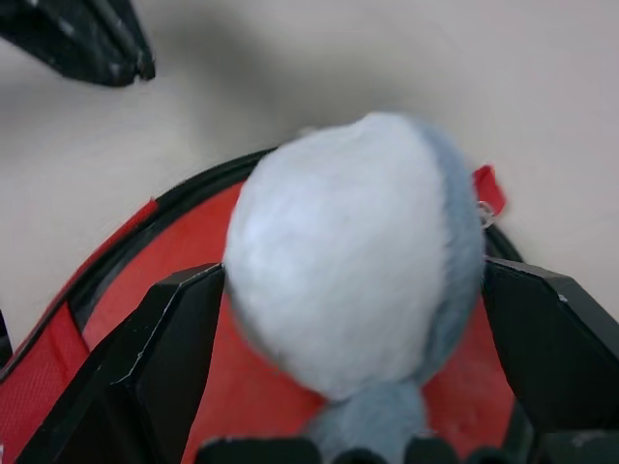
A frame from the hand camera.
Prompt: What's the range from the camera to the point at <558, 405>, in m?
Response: 0.070

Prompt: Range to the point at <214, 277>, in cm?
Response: 9.1

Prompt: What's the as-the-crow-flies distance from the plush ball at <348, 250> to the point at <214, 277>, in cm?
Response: 3.4

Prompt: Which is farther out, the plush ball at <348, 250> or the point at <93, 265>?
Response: point at <93, 265>

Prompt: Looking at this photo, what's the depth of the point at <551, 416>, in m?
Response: 0.072

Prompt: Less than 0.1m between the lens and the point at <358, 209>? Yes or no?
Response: Yes

